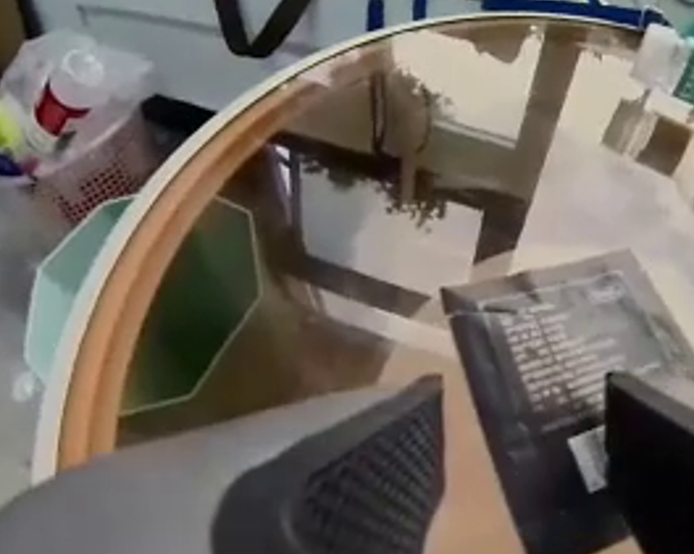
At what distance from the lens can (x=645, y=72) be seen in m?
0.166

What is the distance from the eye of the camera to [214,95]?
77.2 cm

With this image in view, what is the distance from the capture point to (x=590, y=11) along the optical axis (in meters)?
0.271

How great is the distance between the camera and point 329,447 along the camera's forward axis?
0.086m

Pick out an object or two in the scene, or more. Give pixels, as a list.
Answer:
- wrapper (555, 374)

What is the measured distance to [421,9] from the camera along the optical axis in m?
0.404

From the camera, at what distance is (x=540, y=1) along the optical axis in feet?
1.069

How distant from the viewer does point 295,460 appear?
0.082 metres
